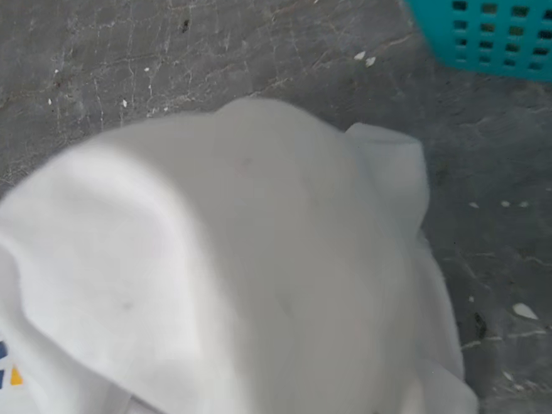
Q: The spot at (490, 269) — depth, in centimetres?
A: 18.6 centimetres
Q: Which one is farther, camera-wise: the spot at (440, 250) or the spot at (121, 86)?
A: the spot at (121, 86)
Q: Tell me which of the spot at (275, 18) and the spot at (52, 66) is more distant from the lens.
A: the spot at (52, 66)
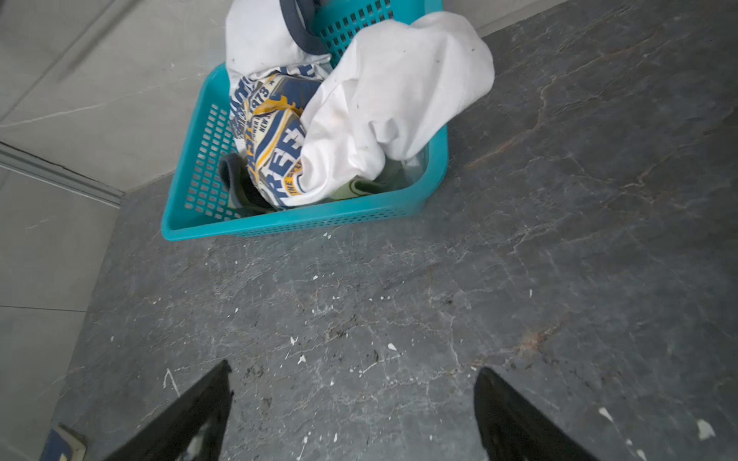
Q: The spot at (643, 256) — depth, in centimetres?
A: 19.8 centimetres
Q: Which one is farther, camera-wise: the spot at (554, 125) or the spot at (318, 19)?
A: the spot at (318, 19)
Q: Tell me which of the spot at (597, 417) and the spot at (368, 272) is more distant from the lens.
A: the spot at (368, 272)
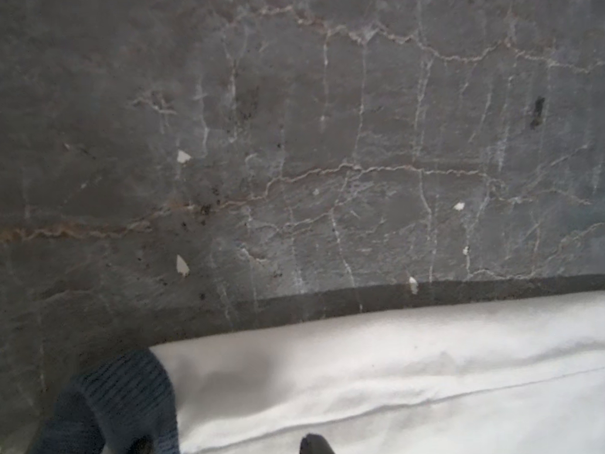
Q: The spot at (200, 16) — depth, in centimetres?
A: 8.6 centimetres
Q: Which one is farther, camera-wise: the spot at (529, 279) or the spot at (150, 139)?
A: the spot at (529, 279)
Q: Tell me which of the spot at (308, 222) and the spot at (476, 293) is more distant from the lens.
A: the spot at (476, 293)
